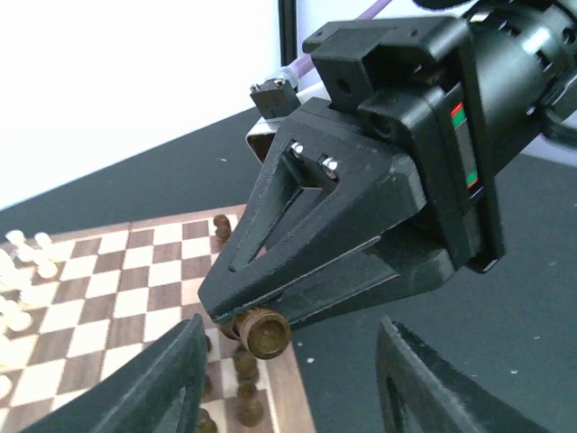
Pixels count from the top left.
What's the round-topped dark brown chessman located at (265,333)'s width? (Unit: mm) Digits only. 17
depth from camera for the board located at (129,279)
(Unit: mm) Digits only. 337
